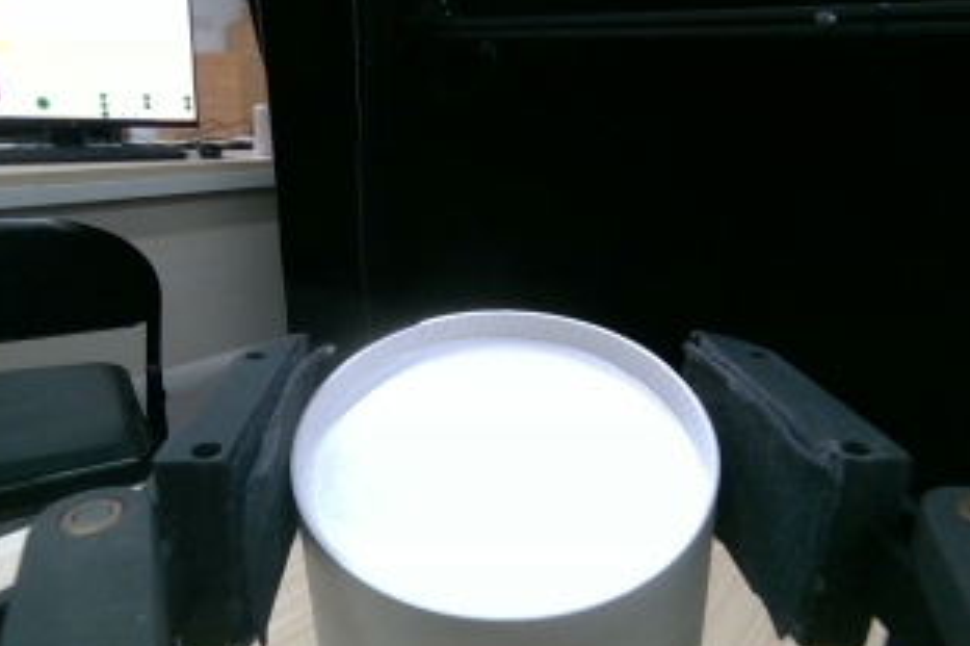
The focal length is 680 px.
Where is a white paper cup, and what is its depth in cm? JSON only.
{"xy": [503, 457], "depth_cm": 8.9}
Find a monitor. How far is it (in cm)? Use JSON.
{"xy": [45, 48], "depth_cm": 152.0}
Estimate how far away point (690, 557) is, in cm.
7.6
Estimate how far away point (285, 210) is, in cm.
144.3
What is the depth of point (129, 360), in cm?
154.0
